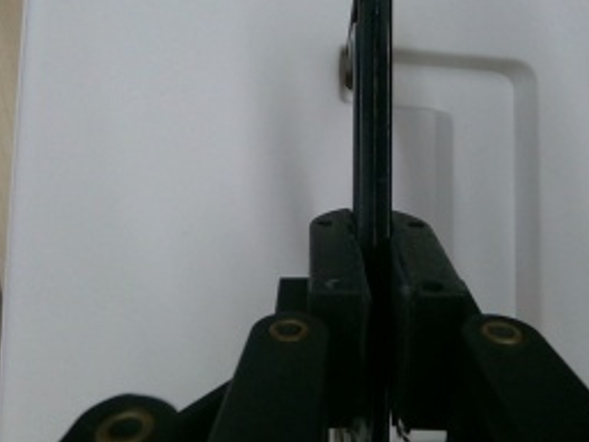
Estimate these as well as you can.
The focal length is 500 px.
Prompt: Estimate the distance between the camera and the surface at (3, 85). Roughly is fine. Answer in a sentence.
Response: In this image, the depth of the surface at (3, 85) is roughly 14 inches.

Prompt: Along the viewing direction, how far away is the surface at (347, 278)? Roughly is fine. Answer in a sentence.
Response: The distance from the camera to the surface at (347, 278) is 3 inches.

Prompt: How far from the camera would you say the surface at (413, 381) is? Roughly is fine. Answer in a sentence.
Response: The depth of the surface at (413, 381) is 3 inches.

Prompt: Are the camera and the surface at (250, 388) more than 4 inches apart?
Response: no

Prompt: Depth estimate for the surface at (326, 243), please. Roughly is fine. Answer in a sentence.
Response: The surface at (326, 243) is at a depth of 4 inches.

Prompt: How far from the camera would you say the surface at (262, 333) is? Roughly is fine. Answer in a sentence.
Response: The distance from the camera to the surface at (262, 333) comes out to 3 inches.

